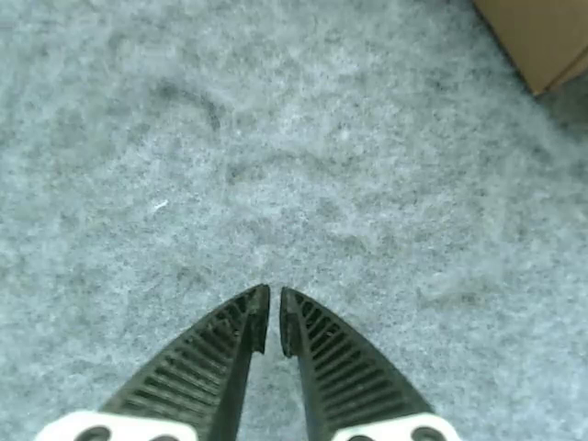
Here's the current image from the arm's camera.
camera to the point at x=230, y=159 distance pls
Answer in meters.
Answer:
0.147 meters
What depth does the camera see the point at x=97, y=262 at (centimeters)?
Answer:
14.6 centimeters
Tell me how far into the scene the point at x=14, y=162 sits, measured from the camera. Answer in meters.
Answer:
0.155 meters
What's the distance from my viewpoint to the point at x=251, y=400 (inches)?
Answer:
5.3 inches
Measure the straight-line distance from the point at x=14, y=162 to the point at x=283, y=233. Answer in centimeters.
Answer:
10.6 centimeters
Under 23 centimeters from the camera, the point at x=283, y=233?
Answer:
yes
